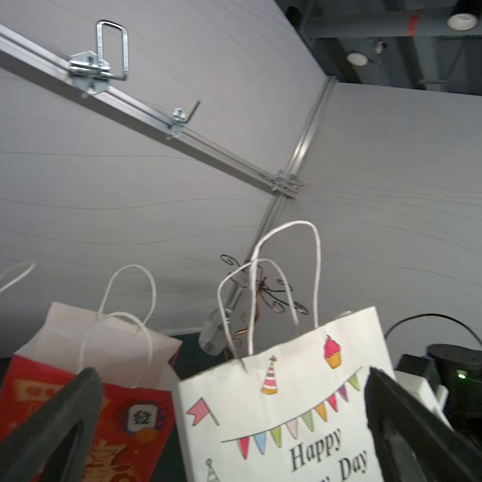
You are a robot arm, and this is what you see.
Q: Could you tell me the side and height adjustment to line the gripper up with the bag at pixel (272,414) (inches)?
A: In the wrist camera view, aligning the jaws with the bag at pixel (272,414) takes a move of 1.1 in to the right and 3.6 in down.
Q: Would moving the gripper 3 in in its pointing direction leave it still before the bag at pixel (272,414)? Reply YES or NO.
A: NO
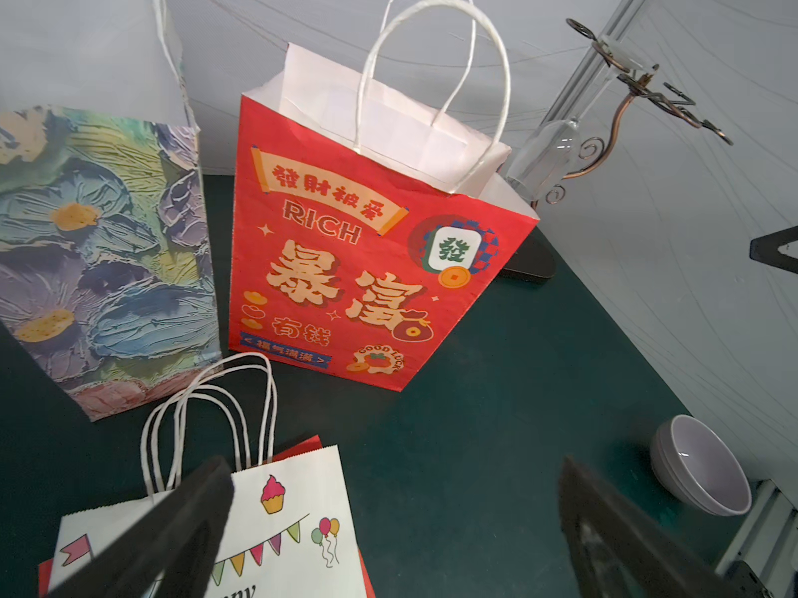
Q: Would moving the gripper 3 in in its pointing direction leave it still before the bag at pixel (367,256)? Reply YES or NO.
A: YES
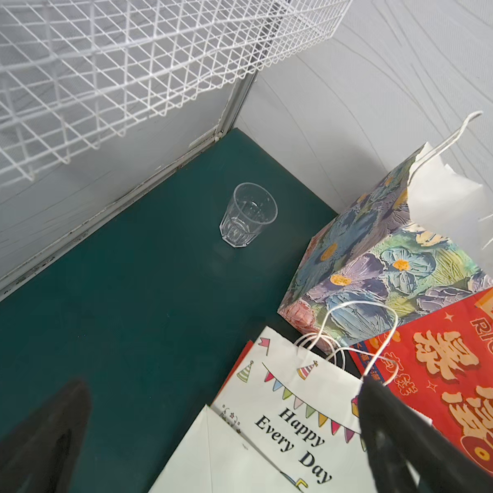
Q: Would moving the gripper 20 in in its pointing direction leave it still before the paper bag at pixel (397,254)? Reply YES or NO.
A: NO
